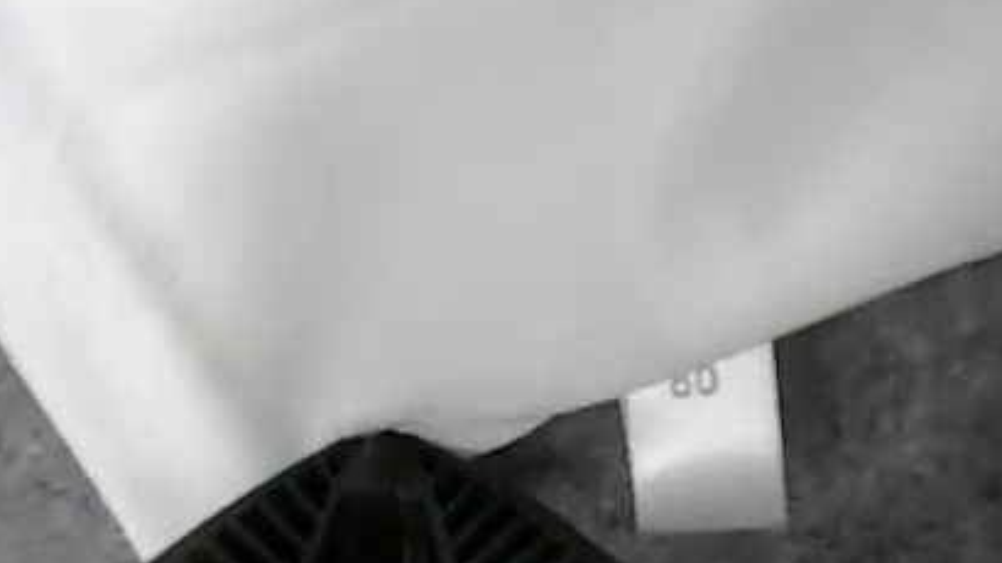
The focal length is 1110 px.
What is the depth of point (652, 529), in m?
0.123
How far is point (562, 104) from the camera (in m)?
0.109
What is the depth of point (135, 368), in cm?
11.8
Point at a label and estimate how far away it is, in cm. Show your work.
Position in the image: (701, 429)
Edge pixels: (629, 449), (780, 436)
Size in the image = √((780 - 629)² + (449 - 436)²) = 152 px
Physical size ≈ 1.6 cm
Depth = focal length · physical size / size in the image = 1110 · 1.6 / 152 = 11.7 cm
